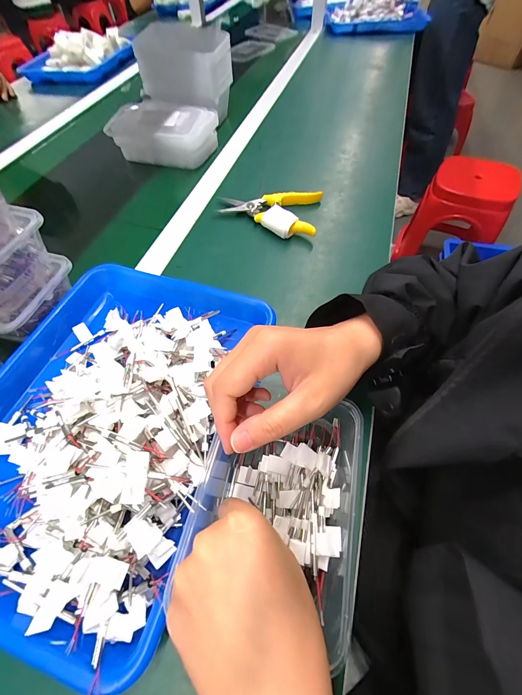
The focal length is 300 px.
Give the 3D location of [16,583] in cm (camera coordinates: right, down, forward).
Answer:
(-17.5, 16.9, 21.4)

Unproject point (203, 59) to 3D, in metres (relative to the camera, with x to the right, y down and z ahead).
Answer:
(-0.107, -0.534, 0.556)

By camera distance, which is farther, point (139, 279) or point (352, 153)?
point (352, 153)

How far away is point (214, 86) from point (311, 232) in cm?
42.4

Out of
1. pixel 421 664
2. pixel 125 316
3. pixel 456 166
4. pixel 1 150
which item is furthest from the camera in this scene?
pixel 456 166

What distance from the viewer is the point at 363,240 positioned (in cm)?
44.8

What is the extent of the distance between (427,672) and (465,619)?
0.041 meters

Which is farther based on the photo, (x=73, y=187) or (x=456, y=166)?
(x=73, y=187)

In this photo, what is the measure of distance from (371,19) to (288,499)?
57.33 inches

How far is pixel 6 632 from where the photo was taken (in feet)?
0.657

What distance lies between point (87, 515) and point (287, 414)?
0.529 feet

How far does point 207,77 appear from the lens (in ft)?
1.901

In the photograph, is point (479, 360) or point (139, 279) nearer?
point (479, 360)

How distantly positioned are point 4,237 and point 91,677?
375mm

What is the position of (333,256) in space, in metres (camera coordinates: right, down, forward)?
(0.105, -0.131, 0.432)

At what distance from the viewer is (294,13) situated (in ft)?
4.047

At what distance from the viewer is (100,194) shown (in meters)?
1.350

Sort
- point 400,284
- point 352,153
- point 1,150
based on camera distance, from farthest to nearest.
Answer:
point 1,150
point 352,153
point 400,284

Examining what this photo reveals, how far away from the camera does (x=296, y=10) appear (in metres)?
1.222

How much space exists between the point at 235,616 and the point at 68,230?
51.41 inches

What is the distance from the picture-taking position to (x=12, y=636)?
0.198 m

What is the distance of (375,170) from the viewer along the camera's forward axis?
56.9cm

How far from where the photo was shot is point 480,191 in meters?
0.994
